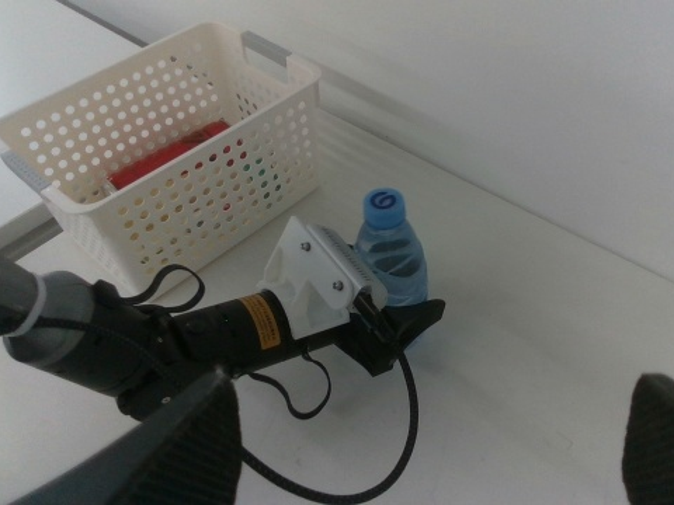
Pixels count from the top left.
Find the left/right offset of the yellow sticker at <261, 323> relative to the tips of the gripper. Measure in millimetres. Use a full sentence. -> The left-right offset of the yellow sticker at <261, 323> with respect to the end effector is 103 mm left.
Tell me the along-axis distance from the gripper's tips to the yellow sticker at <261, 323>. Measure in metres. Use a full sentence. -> The forward distance from the fingertips along the gripper's axis to the yellow sticker at <261, 323> is 0.304 m.
